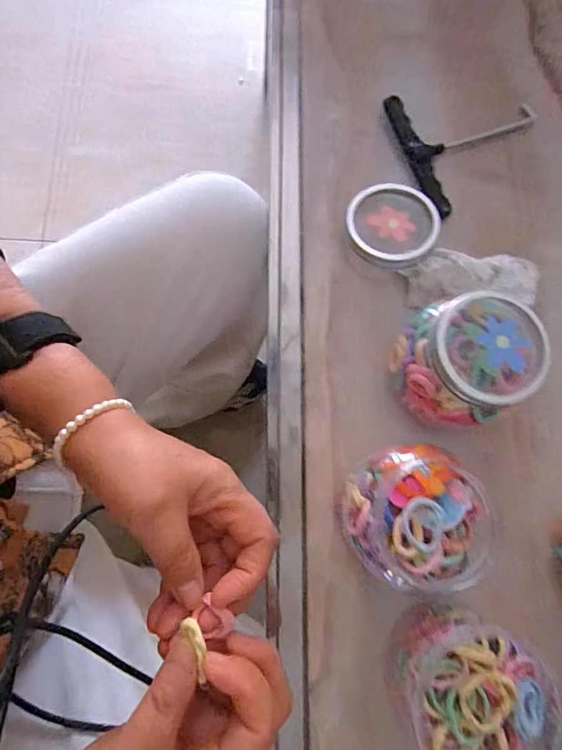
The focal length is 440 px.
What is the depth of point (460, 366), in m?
0.252
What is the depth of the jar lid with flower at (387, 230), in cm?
32.5
